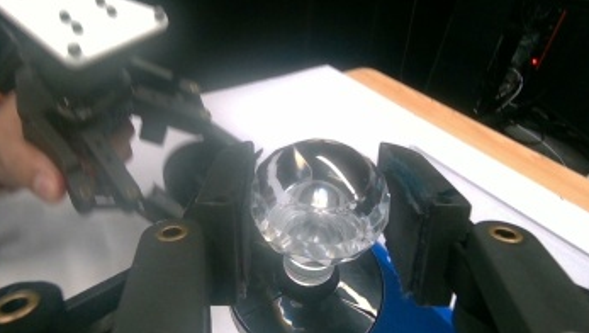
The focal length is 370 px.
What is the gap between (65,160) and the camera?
183mm

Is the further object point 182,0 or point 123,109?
point 182,0

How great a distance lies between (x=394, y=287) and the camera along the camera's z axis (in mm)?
272

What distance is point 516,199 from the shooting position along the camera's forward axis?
0.384m

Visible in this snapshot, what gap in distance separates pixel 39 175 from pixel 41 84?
49 mm

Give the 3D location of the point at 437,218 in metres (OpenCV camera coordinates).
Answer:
(0.029, 0.011, 0.076)

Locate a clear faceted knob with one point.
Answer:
[318, 197]

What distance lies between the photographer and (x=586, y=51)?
1562 millimetres

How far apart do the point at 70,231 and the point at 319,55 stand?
114.4 cm

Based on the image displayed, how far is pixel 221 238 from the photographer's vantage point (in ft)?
0.256

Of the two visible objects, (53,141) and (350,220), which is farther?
(53,141)

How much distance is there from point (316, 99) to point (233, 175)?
463 millimetres

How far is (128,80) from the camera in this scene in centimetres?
22.2

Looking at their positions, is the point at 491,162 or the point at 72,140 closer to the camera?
the point at 72,140

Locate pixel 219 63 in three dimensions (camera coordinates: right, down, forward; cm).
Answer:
(-21.6, -29.7, 105.7)

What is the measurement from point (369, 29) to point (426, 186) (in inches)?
58.92

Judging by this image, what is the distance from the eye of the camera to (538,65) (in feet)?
5.781

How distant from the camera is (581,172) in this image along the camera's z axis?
1560 mm
